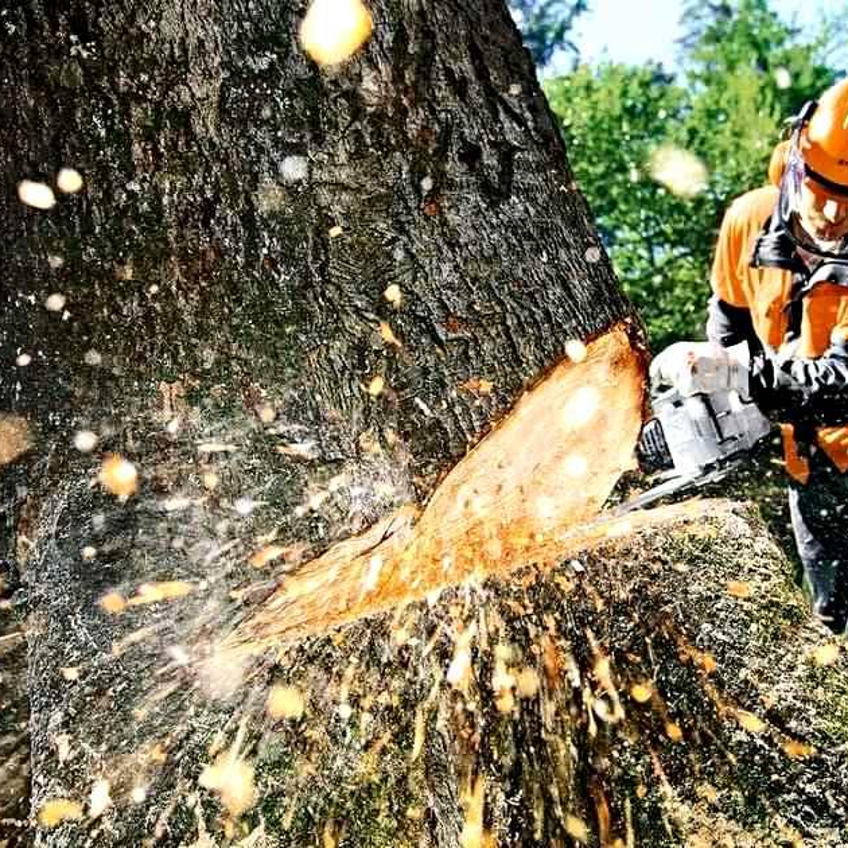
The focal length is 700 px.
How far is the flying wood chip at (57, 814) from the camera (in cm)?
112.3
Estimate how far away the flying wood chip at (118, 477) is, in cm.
127.1
